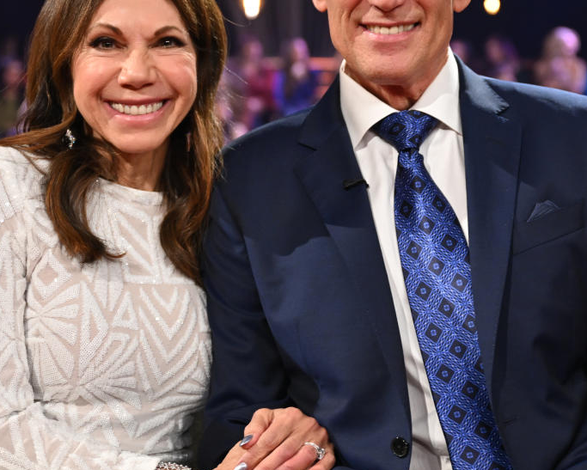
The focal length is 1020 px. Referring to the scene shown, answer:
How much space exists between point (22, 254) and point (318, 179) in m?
0.50

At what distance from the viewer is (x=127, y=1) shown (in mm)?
1725

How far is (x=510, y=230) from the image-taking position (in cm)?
159

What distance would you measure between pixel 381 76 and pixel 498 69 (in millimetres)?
6019

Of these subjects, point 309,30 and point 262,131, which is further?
point 309,30

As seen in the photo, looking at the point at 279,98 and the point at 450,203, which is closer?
the point at 450,203

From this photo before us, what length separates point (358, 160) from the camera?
1712mm

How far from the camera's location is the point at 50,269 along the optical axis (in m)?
1.66

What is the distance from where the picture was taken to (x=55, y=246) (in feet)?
5.48

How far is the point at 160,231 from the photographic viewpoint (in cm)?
176

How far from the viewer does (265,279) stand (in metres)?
1.67

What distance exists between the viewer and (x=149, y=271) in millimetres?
1733

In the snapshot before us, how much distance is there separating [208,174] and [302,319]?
341mm

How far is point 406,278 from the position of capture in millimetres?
1612

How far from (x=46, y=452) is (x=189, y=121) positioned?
65 cm

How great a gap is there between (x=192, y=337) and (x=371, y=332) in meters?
0.32

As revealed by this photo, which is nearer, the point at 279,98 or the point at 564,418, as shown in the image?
the point at 564,418

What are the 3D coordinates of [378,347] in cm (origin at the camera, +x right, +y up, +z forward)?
(13, -18, 159)

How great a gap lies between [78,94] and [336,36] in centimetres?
45

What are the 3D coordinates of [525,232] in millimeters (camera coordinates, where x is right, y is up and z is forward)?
(367, 4, 1600)

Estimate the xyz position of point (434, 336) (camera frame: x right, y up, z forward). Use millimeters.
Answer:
(220, -158, 1587)
